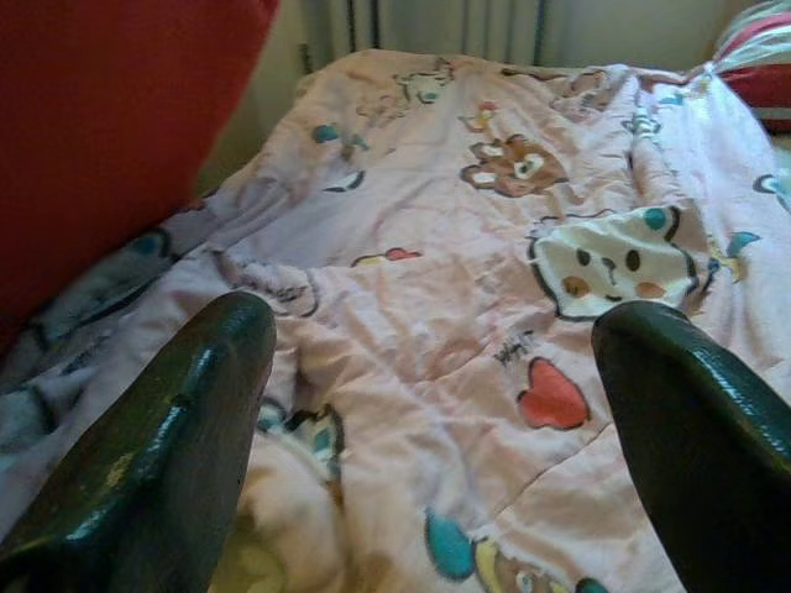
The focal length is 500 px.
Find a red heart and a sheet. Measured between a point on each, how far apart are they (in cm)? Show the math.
Red heart: pixel (553, 402), depth ≈ 46.7 cm
Sheet: pixel (438, 222), depth ≈ 72.7 cm
Difference in the image plane ≈ 22.5 cm
Depth difference = 72.7 − 46.7 = 26.0 cm
Straight-line distance = √(difference in the image plane² + depth difference²) = √(22.5² + 26.0²) = 34.4 cm
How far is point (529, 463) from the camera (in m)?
0.415
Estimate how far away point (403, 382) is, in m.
0.470
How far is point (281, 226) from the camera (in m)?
0.642
